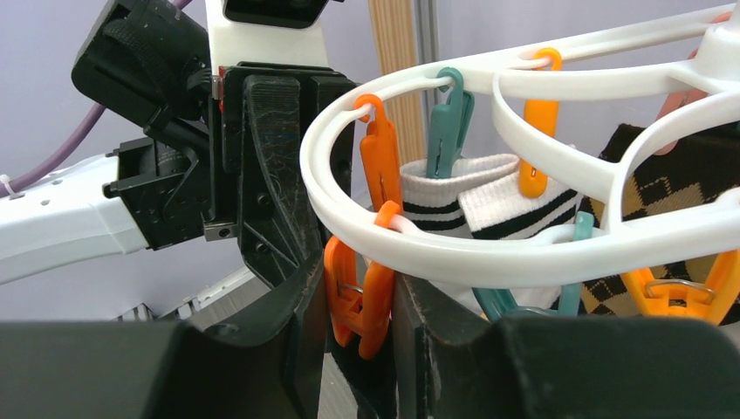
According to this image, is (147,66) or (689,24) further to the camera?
(147,66)

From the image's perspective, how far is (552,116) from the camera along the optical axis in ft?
0.518

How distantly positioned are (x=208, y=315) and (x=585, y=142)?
71.0 cm

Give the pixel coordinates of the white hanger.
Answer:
[524,255]

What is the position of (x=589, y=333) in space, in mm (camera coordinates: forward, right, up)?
(33, 20, -11)

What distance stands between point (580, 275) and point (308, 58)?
152mm

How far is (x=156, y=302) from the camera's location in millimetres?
747

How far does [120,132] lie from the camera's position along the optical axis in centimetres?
54.9

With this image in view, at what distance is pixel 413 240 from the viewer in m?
0.095

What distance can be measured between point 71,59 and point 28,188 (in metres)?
0.332

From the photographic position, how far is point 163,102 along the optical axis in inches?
8.67

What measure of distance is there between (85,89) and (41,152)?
1.381 ft

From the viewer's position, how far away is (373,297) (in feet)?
0.374

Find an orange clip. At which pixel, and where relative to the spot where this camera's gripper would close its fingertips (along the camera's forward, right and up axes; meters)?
(345, 301), offset (-0.022, -0.004, -0.011)

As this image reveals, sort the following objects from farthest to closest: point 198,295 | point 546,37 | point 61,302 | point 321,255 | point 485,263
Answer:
1. point 198,295
2. point 61,302
3. point 546,37
4. point 321,255
5. point 485,263

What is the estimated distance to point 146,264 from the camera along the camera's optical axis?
692mm

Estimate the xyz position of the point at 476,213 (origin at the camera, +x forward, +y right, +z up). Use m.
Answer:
(0.215, 0.064, 0.000)

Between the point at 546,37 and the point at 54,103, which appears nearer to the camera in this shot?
the point at 54,103

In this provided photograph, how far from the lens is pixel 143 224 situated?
0.248 meters
